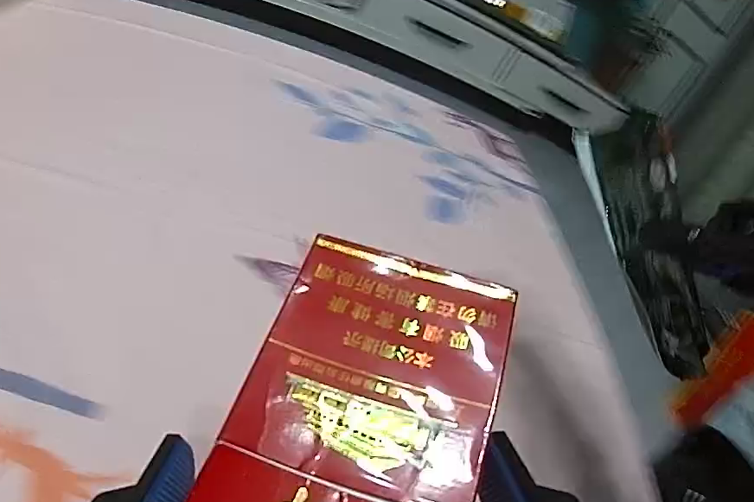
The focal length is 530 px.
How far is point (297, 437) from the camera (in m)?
0.112
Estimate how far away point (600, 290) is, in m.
1.400
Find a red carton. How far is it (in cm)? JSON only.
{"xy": [354, 435], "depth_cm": 11.2}
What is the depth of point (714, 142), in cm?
202.2
